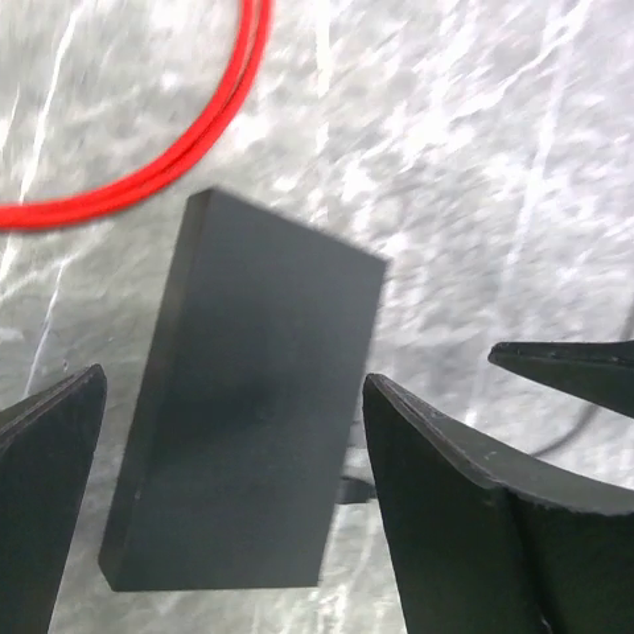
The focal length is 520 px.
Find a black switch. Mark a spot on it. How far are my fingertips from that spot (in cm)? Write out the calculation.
Where the fingertips would meet: pixel (232, 382), depth ~ 14.9 cm
Black switch: pixel (230, 482), depth ~ 21.3 cm
Forward = object depth - fingertip depth = 21.3 - 14.9 = 6.4 cm
Right of the fingertips ~ -0.3 cm
Down from the fingertips ~ 4.9 cm
Total distance = sqrt(forward**2 + right**2 + down**2) = sqrt(6.4**2 + (-0.3)**2 + 4.9**2) = 8.1 cm
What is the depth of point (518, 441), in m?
0.356
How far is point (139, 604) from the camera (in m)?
0.222
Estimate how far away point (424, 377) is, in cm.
30.5
